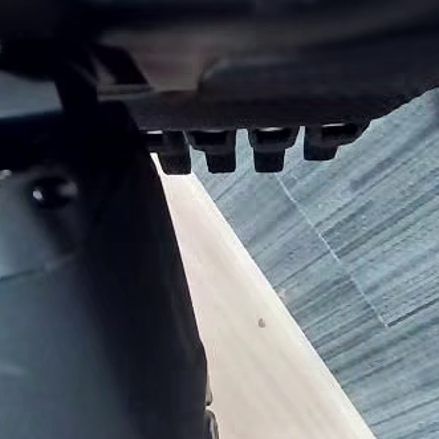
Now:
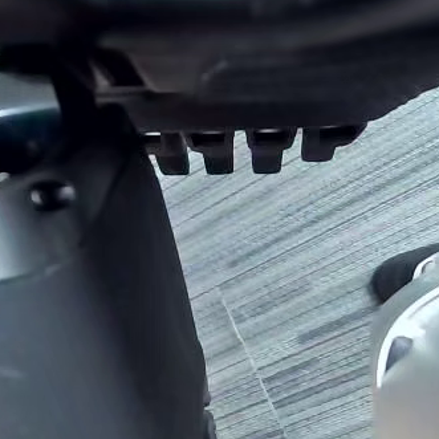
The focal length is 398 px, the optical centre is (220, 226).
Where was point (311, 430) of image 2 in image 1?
[376, 269]
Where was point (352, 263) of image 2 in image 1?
hidden
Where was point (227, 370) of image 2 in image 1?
[288, 233]
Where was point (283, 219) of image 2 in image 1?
hidden
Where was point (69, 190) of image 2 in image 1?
on the gripper
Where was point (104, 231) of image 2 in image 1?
on the gripper
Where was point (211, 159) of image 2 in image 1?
on the gripper
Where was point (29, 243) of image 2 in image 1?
on the gripper
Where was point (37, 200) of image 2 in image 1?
on the gripper
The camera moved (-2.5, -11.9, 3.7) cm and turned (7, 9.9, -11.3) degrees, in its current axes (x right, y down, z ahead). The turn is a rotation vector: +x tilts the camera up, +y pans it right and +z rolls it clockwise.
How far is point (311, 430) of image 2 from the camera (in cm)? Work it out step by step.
Match in image 1: (376, 269)
Lens distortion: small
Corrected for the turn = (376, 269) rotated by (-7, -9.9, 11.3) degrees = (288, 338)
Disparity in y = 338 - 430 = -92 px
Pixels from centre = 338 - 226 = 112 px
Depth = (focal length × move down - pixels from centre × move ahead) / disparity = (398 × (-11.9) - 112 × 3.7) / (-92) = (-4736.2 - 414.4) / (-92) = -5150.6 / (-92) = 56.0 cm
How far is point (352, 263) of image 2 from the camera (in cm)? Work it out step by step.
Match in image 1: hidden, so can't triangulate
Depth by eye ≈ 56.0 cm
